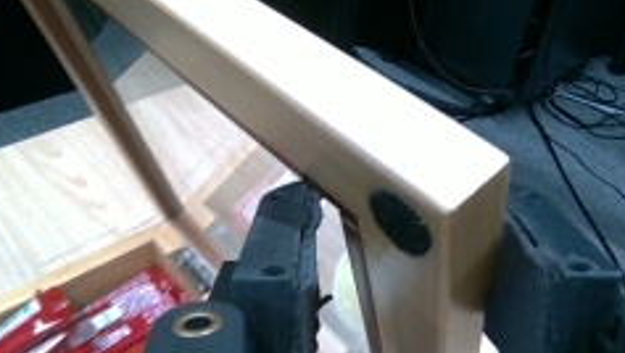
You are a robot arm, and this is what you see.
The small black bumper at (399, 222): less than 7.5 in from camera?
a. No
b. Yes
b

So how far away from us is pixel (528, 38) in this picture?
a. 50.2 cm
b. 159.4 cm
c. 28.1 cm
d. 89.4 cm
b

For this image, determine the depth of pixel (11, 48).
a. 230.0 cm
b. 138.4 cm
b

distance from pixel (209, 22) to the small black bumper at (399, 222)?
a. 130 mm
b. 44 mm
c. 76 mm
b

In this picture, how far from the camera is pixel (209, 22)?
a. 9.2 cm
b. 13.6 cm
a

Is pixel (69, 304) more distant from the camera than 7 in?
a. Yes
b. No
a

